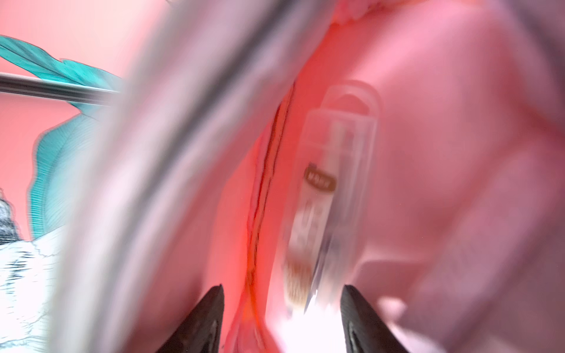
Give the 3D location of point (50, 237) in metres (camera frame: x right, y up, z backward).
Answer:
(-0.601, -0.133, -0.516)

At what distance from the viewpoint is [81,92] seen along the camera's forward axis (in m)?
0.58

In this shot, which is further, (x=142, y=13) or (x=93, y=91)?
(x=93, y=91)

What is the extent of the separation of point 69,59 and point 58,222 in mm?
391

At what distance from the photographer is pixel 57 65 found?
1.637 feet

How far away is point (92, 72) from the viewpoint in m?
0.53

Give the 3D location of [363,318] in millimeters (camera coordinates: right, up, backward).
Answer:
(30, -46, -72)

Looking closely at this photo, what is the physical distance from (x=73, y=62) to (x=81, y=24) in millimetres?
146

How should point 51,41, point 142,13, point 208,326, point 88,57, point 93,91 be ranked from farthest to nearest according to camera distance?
1. point 93,91
2. point 88,57
3. point 51,41
4. point 142,13
5. point 208,326

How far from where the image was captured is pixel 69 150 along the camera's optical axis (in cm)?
56.2

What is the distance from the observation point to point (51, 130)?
1.839 ft

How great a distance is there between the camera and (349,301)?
8.3 centimetres

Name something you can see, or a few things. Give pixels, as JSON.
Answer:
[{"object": "clear plastic case", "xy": [333, 199]}]

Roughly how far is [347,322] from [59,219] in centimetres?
76.0

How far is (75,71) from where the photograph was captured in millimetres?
524

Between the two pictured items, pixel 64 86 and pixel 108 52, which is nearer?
pixel 108 52

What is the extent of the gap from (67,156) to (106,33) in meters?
0.35

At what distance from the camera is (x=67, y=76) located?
0.54 meters
